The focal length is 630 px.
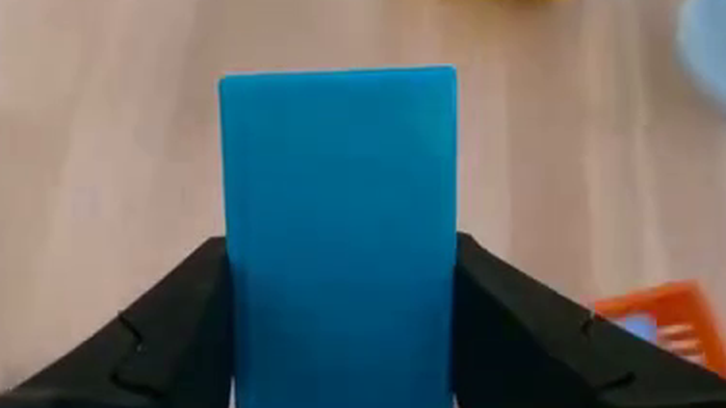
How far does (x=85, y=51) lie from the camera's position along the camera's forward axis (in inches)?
11.96

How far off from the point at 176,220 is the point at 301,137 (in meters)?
0.218

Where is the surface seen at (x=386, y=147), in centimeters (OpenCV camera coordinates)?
(0.3, -0.9, 9.3)

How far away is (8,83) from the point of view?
0.287 m

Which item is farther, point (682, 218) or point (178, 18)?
point (682, 218)

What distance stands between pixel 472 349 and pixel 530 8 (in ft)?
1.161

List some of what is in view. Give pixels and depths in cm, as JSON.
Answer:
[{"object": "teal block", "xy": [339, 260], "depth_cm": 9.6}]

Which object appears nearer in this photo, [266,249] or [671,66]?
[266,249]

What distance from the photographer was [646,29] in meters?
0.423

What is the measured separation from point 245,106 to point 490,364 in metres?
0.049

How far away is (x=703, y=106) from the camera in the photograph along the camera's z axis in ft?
1.367

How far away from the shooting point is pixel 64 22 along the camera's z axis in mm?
305

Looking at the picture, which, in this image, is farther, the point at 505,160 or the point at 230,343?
the point at 505,160

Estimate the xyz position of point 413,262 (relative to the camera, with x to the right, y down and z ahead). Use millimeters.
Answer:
(7, 9, 97)

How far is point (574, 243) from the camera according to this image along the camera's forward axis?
1.171 ft

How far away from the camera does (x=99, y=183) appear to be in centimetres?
28.7

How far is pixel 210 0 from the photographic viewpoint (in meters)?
0.335
